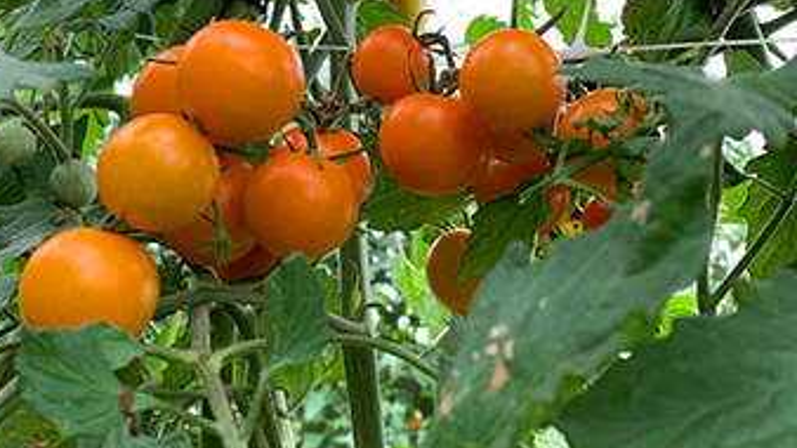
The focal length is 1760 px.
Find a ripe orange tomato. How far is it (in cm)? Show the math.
Position in the image: (88, 281)
Opposite edges: (22, 284), (156, 281)
Apparent size = √((156 - 22)² + (284 - 281)²) = 134 px
Real size ≈ 2.9 cm
Depth = focal length · real size / apparent size = 1760 · 2.9 / 134 = 38.1 cm
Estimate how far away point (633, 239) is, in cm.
29.1
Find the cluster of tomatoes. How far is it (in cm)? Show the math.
Position in the image: (203, 182)
Opposite edges: (29, 324), (305, 88)
Apparent size = √((305 - 29)² + (324 - 88)²) = 363 px
Real size ≈ 8.5 cm
Depth = focal length · real size / apparent size = 1760 · 8.5 / 363 = 41.2 cm
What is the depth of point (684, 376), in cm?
29.0
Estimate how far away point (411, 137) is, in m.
0.433
